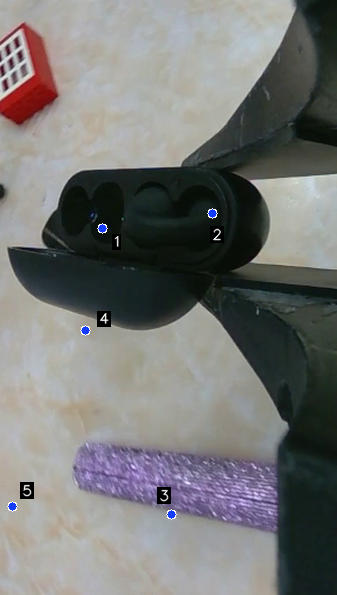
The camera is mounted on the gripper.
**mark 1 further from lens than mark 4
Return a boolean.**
False

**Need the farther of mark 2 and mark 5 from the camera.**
Mark 5.

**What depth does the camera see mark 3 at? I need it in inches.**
16.2 inches.

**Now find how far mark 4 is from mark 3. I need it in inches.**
6.5 inches.

